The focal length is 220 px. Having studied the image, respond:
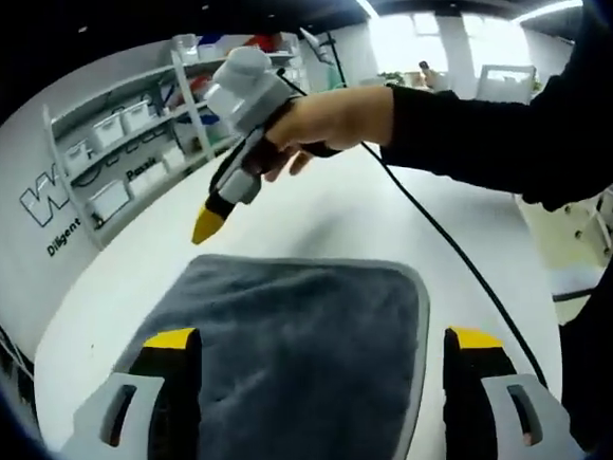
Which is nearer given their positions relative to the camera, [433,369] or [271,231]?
[433,369]

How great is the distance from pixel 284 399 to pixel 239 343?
75mm

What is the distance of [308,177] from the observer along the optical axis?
476 mm

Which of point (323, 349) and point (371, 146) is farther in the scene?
point (371, 146)

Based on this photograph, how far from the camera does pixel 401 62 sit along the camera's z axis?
3055mm

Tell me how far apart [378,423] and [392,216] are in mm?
244

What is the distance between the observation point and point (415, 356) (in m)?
0.136

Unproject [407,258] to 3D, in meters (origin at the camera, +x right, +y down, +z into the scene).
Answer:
(0.106, 0.030, 0.219)

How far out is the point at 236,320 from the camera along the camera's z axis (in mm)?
213

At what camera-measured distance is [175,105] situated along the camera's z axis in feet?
7.328

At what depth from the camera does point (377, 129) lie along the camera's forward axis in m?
0.187

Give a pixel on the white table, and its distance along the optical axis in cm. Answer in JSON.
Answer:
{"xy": [328, 208], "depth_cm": 34.5}

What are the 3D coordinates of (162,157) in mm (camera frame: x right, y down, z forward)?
(-1623, -813, 2042)

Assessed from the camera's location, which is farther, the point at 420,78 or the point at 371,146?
the point at 420,78

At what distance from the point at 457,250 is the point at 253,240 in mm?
277

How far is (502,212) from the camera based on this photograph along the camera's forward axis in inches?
8.56

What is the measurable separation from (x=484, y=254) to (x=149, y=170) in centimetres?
258.6

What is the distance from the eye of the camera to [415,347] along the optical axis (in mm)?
142
